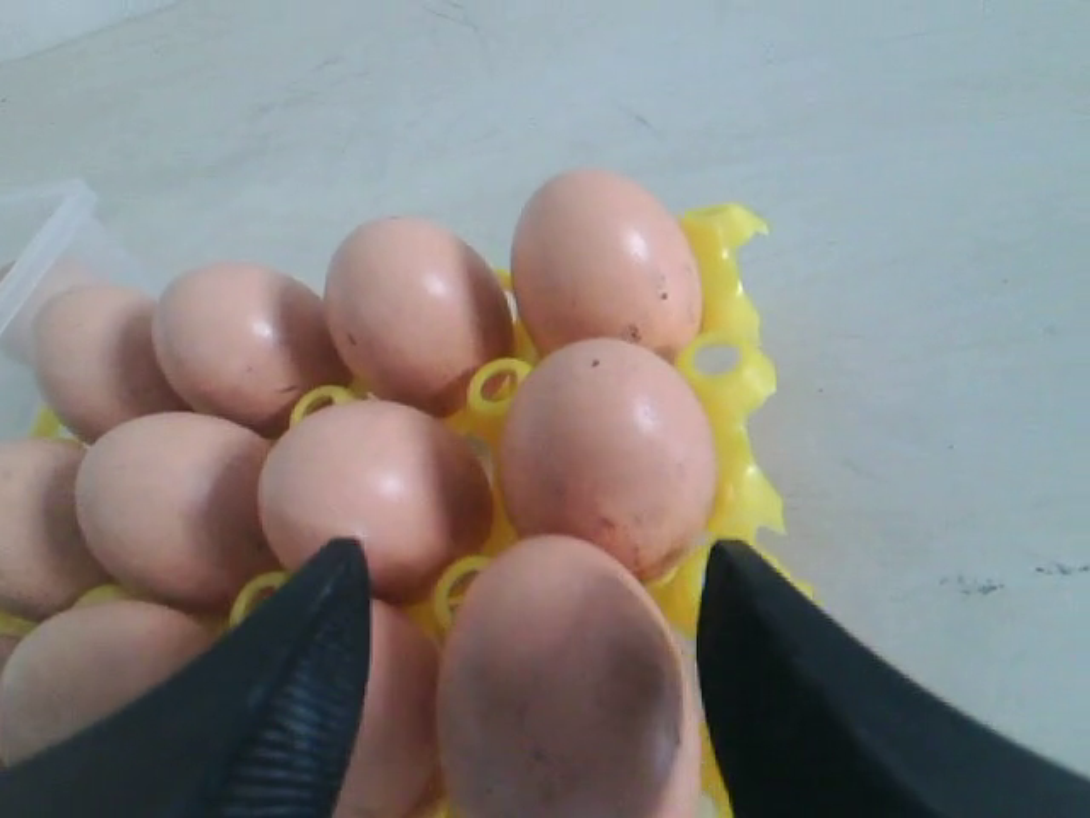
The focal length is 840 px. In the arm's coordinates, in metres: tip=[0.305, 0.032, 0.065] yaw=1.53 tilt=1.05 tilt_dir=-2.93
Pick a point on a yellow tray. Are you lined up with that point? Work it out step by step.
Yellow tray: at (733, 367)
Going straight down, the gripper lands at: (552, 608)
Offset right in the image ≈ 0.029 m
Offset up in the image ≈ 0.061 m
Image right, in the arm's axes = (cos(yaw), sin(yaw)) = (cos(1.53), sin(1.53)) = (0.041, 0.999)
Image up, in the arm's axes = (-sin(yaw), cos(yaw)) = (-0.999, 0.041)
Move = offset right × image right + offset up × image up = 0.029 × (0.041, 0.999) + 0.061 × (-0.999, 0.041) = (-0.060, 0.031) m
Target = tip + move = (0.305, 0.032) + (-0.060, 0.031) = (0.245, 0.063) m
Distance to move = √((-0.060)² + 0.031²) = 0.068 m
Lined up (within 0.02 m)? 0.068 ≥ 0.02, so no
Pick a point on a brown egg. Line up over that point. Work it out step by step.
Brown egg: at (561, 701)
Going straight down, the gripper lands at: (552, 608)
Offset right in the image ≈ 0.001 m
Offset up in the image ≈ -0.012 m
Image right, in the arm's axes = (cos(yaw), sin(yaw)) = (cos(1.53), sin(1.53)) = (0.041, 0.999)
Image up, in the arm's axes = (-sin(yaw), cos(yaw)) = (-0.999, 0.041)
Move = offset right × image right + offset up × image up = 0.001 × (0.041, 0.999) + (-0.012) × (-0.999, 0.041) = (0.012, 0.001) m
Target = tip + move = (0.305, 0.032) + (0.012, 0.001) = (0.317, 0.033) m
Distance to move = √(0.012² + 0.001²) = 0.012 m
Lined up already (within 0.02 m)? 0.012 < 0.02, so yes
